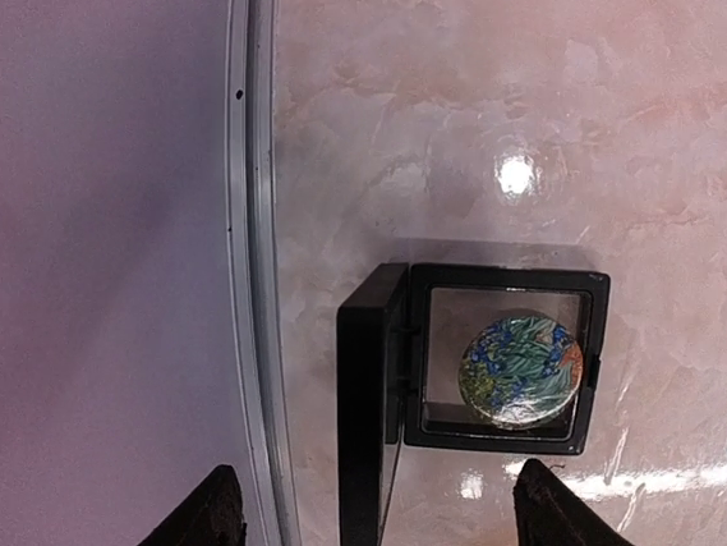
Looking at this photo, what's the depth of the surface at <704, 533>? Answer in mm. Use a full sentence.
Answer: In camera coordinates, the surface at <704, 533> has a depth of 146 mm.
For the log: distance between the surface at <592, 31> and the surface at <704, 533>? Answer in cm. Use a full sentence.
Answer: The 3D distance between the surface at <592, 31> and the surface at <704, 533> comes to 22.8 cm.
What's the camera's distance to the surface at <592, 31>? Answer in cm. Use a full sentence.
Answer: The distance from the camera to the surface at <592, 31> is 13.2 cm.
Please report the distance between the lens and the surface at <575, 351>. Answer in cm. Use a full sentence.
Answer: Along the camera's viewing axis, the surface at <575, 351> is 14.0 cm out.
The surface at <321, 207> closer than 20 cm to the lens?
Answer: Yes
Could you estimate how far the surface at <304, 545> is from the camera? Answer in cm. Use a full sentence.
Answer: The distance from the camera to the surface at <304, 545> is 19.6 cm.
